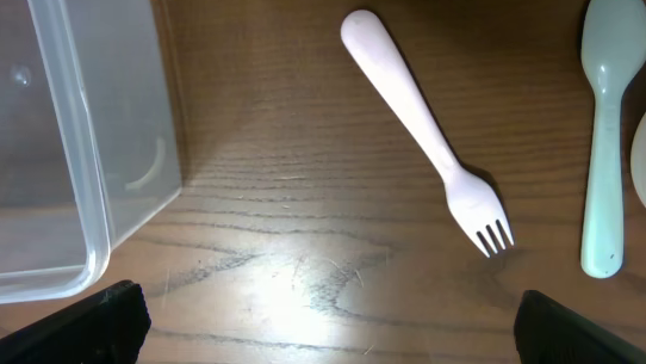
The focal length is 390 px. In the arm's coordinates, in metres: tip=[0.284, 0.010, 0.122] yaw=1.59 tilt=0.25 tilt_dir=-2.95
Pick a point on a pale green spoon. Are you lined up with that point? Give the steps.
Pale green spoon: pixel (616, 45)
Spot straight below the gripper: (337, 193)
Offset right in the image ~ 0.141 m
Offset up in the image ~ 0.080 m
Image right, in the arm's axes = (cos(yaw), sin(yaw)) = (cos(1.59), sin(1.59)) = (-0.019, 1.000)
Image up, in the arm's axes = (-sin(yaw), cos(yaw)) = (-1.000, -0.019)
Move = offset right * image right + offset up * image up = 0.141 * (-0.019, 1.000) + 0.080 * (-1.000, -0.019) = (-0.083, 0.139) m
New position = tip + move = (0.284, 0.010) + (-0.083, 0.139) = (0.201, 0.149) m
Distance to move = sqrt((-0.083)**2 + 0.139**2) = 0.162 m
Lined up (within 0.02 m)? 0.162 >= 0.02, so no
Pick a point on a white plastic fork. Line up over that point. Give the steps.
White plastic fork: pixel (476, 208)
Spot straight below the gripper: (337, 193)
Offset right in the image ~ 0.079 m
Offset up in the image ~ -0.006 m
Image right, in the arm's axes = (cos(yaw), sin(yaw)) = (cos(1.59), sin(1.59)) = (-0.019, 1.000)
Image up, in the arm's axes = (-sin(yaw), cos(yaw)) = (-1.000, -0.019)
Move = offset right * image right + offset up * image up = 0.079 * (-0.019, 1.000) + (-0.006) * (-1.000, -0.019) = (0.004, 0.079) m
New position = tip + move = (0.284, 0.010) + (0.004, 0.079) = (0.288, 0.089) m
Distance to move = sqrt(0.004**2 + 0.079**2) = 0.079 m
Lined up before the move (within 0.02 m)? 0.079 >= 0.02, so no
